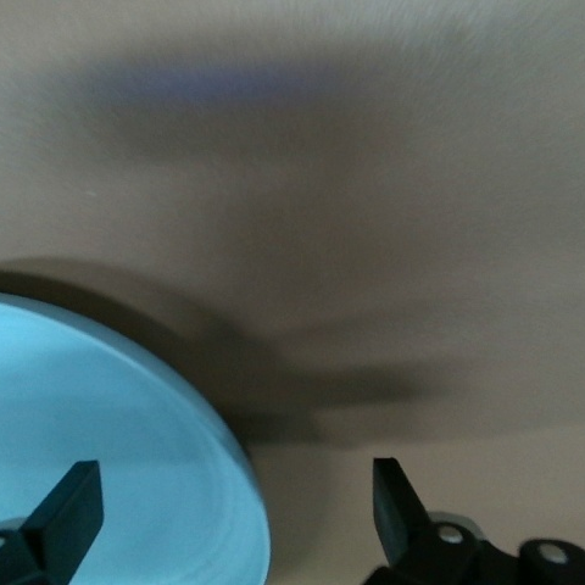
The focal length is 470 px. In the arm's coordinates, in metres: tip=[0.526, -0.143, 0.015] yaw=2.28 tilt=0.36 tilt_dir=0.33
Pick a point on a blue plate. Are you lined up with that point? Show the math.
Blue plate: at (3, 389)
Spot straight below the gripper: (242, 449)
Error right in the image ≈ -0.099 m
Error up in the image ≈ 0.009 m
Image right, in the arm's axes = (cos(yaw), sin(yaw)) = (cos(2.28), sin(2.28)) = (-0.651, 0.759)
Image up, in the arm's axes = (-sin(yaw), cos(yaw)) = (-0.759, -0.651)
Move = error right · image right + error up · image up = -0.099 · (-0.651, 0.759) + 0.009 · (-0.759, -0.651) = (0.058, -0.081) m
Goal = tip + move = (0.526, -0.143) + (0.058, -0.081) = (0.584, -0.224) m
Length of the move = √(0.058² + (-0.081)²) = 0.100 m
Lined up (within 0.02 m)? 0.100 ≥ 0.02, so no
